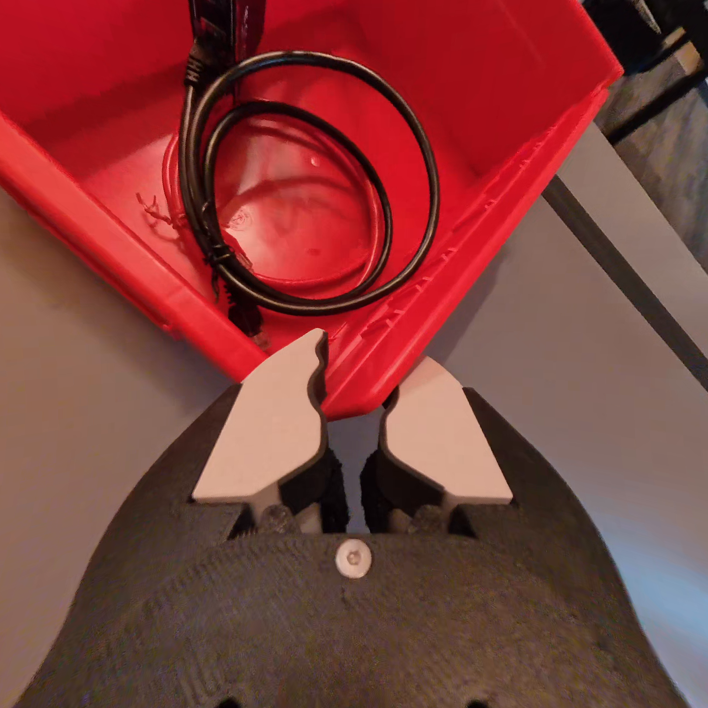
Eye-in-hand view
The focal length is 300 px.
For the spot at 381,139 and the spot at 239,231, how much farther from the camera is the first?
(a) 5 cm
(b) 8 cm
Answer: a
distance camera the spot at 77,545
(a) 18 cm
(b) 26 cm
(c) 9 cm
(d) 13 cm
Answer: d
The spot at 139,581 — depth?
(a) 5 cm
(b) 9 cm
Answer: a
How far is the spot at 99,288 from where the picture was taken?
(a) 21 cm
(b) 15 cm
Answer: b
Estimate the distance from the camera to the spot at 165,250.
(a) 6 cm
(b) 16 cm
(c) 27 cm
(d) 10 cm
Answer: b
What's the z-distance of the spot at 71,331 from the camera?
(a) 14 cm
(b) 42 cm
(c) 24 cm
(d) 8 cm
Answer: a
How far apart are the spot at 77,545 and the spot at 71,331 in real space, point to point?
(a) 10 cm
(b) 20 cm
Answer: a
